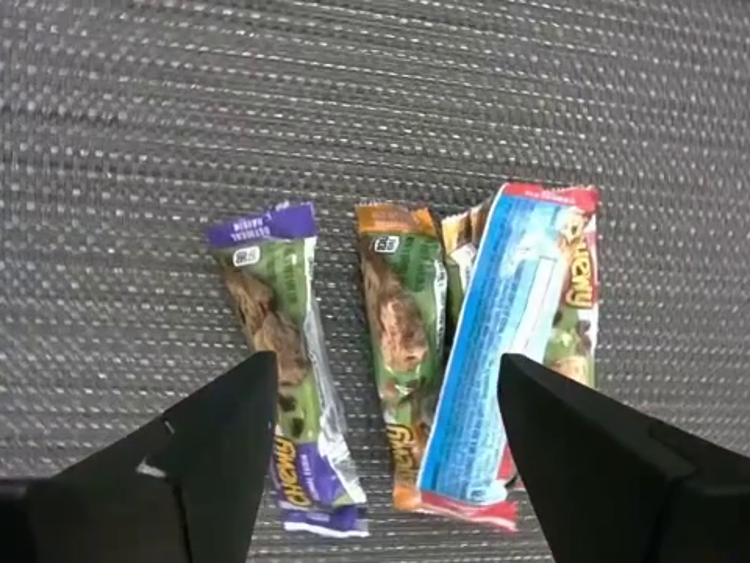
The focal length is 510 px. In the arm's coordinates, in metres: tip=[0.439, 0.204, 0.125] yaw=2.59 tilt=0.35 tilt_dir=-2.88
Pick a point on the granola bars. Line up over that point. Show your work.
Granola bars: pixel (425, 366)
Going straight down, the gripper lands at: (318, 316)
Error right in the picture ≈ 0.042 m
Error up in the picture ≈ -0.020 m
Picture right, in the arm's axes = (cos(yaw), sin(yaw)) = (cos(2.59), sin(2.59)) = (-0.852, 0.524)
Picture up, in the arm's axes = (-sin(yaw), cos(yaw)) = (-0.524, -0.852)
Move = error right × picture right + error up × picture up = 0.042 × (-0.852, 0.524) + (-0.020) × (-0.524, -0.852) = (-0.025, 0.039) m
New position = tip + move = (0.439, 0.204) + (-0.025, 0.039) = (0.414, 0.243) m
Distance to move = √((-0.025)² + 0.039²) = 0.046 m
Lined up already (within 0.02 m)? 0.046 ≥ 0.02, so no
